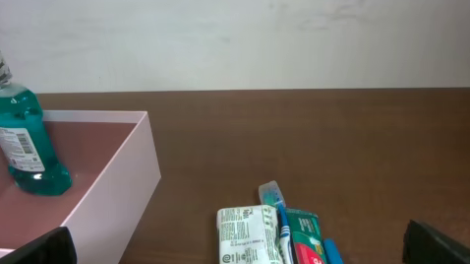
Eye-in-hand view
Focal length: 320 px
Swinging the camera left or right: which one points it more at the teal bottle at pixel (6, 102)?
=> left
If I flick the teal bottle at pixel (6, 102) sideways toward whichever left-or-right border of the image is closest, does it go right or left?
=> left
